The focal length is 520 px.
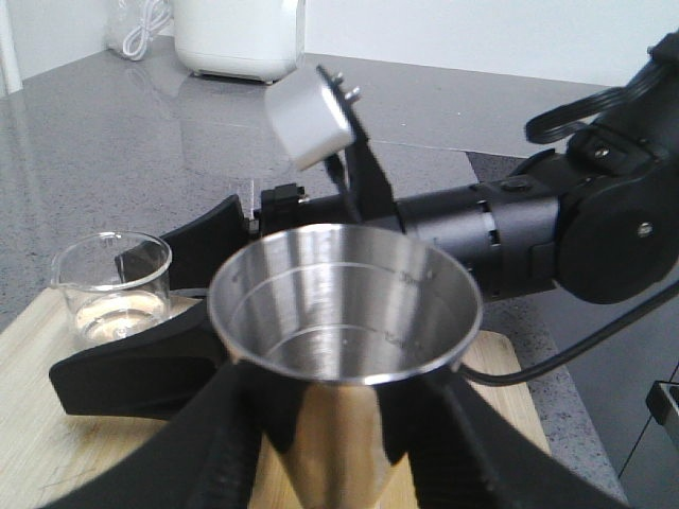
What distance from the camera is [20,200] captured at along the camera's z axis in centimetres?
43.8

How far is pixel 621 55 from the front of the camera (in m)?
1.124

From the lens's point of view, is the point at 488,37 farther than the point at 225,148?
Yes

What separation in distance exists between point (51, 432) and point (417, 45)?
108.1 cm

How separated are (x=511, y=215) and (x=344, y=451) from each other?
166 millimetres

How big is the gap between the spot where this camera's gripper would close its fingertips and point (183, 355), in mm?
101

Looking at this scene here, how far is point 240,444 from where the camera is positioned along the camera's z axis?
88 mm

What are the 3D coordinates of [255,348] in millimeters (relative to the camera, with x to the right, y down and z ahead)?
(-18, 24, 109)

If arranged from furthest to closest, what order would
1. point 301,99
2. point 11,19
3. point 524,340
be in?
point 11,19, point 524,340, point 301,99

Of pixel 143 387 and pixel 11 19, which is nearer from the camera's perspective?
pixel 143 387

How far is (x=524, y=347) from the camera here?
33.7cm

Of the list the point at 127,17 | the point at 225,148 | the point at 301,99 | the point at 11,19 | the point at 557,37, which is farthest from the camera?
the point at 557,37

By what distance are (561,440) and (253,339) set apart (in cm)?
22.7

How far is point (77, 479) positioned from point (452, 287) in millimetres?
184

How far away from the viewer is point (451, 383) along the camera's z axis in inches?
3.76

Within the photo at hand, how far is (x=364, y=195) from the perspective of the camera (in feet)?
0.735

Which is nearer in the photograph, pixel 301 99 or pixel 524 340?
pixel 301 99

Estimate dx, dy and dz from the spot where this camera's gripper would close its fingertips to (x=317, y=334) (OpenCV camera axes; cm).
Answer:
(-0.5, -0.9, 0.6)

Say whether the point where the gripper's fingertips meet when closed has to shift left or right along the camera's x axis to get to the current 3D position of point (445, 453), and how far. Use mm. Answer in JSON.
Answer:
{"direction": "right", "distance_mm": 18}

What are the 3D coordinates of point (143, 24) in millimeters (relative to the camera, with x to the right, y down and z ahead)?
(-354, -375, 951)

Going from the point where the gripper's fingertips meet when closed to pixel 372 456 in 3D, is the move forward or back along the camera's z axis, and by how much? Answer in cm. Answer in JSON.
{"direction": "back", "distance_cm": 2.2}

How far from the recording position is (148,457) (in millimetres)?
71

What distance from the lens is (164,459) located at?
0.070 m

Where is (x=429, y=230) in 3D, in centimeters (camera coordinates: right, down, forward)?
(3.9, -0.1, 22.8)

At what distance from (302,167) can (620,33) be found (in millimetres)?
1148

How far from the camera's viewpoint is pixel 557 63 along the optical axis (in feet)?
3.745

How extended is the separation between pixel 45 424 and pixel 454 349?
0.703 feet
